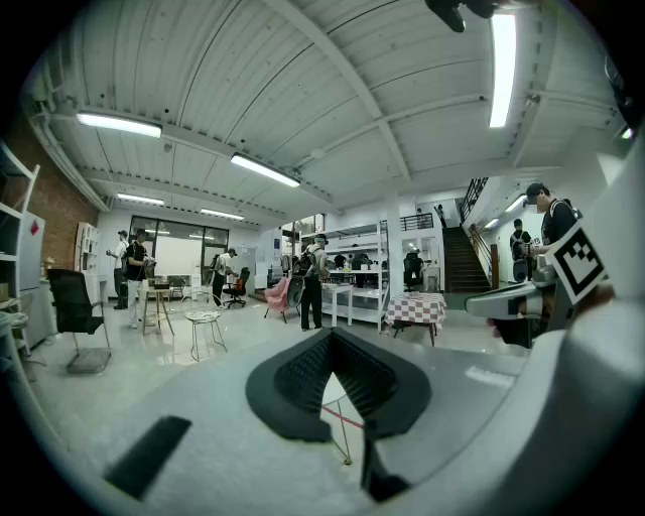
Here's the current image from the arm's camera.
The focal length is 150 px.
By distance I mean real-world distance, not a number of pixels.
The segment joining the point at column 254, row 165 and the point at column 417, row 207 has a length of eight hundred fifty-nine centimetres.
The point at column 334, row 153 has a depth from the camera of two hundred twenty-two centimetres.
The point at column 299, row 149 lies at roughly two hundred ten centimetres from the camera.
The camera is separated from the point at column 253, row 182 by two hundred ninety centimetres.
The distance from the camera to the point at column 399, row 284 minus the distance to the point at column 254, row 165 comes out to eighty-three centimetres.
Of the point at column 417, row 207 and the point at column 464, row 309, the more distant from the viewpoint is the point at column 417, row 207.
